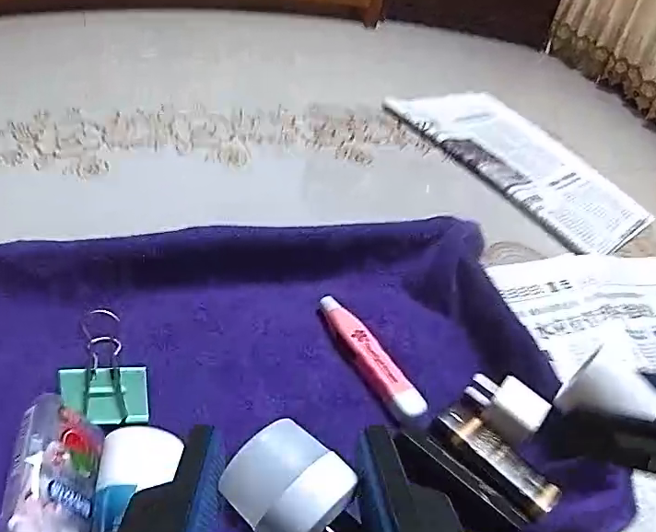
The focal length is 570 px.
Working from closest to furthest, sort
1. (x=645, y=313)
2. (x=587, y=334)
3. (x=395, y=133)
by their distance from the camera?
(x=587, y=334) < (x=645, y=313) < (x=395, y=133)

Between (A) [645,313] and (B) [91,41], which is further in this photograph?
(B) [91,41]

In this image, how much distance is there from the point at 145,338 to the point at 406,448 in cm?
14.4

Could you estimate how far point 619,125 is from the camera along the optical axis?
214.6cm

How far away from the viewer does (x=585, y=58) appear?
98.46 inches

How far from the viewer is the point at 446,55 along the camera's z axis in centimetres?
213.4

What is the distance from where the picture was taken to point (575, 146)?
5.910ft

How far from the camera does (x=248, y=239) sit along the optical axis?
316 mm

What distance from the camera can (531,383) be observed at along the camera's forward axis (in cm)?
29.7

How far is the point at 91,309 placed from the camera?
0.931 ft

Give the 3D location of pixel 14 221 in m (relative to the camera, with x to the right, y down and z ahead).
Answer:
(-0.204, -0.032, 0.329)

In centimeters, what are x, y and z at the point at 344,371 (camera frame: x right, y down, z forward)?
(0.9, 5.6, 29.9)

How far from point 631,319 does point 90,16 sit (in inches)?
74.62

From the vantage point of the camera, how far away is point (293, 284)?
0.34m

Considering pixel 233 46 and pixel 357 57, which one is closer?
pixel 233 46

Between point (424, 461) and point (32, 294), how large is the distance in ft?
0.71

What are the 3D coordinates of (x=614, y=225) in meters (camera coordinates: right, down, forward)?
(0.285, -0.044, 0.513)

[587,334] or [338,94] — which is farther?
[338,94]

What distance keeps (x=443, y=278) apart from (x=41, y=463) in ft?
0.84

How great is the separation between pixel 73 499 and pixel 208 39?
1754 mm

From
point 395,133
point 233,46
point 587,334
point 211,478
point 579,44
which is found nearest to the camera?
point 211,478

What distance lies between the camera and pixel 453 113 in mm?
609

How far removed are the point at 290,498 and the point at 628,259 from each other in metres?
0.48
